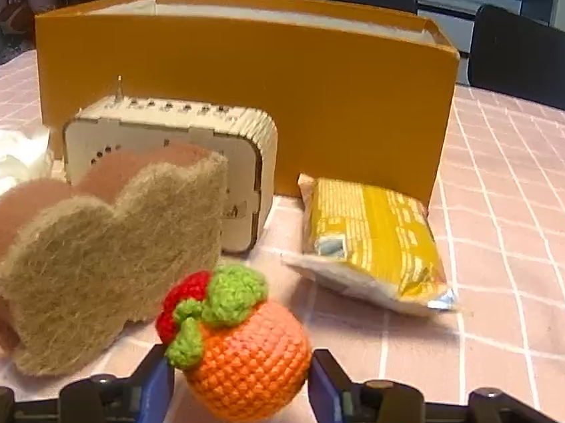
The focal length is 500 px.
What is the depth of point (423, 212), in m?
0.298
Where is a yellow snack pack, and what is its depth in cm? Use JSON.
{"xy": [375, 238], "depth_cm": 24.2}
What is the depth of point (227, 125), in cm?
24.7
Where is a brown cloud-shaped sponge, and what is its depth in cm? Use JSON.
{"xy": [111, 265], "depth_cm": 19.1}
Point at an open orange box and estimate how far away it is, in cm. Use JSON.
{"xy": [251, 92], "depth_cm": 30.6}
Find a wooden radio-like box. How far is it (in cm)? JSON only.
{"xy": [249, 170], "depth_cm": 24.7}
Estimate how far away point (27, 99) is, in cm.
51.8
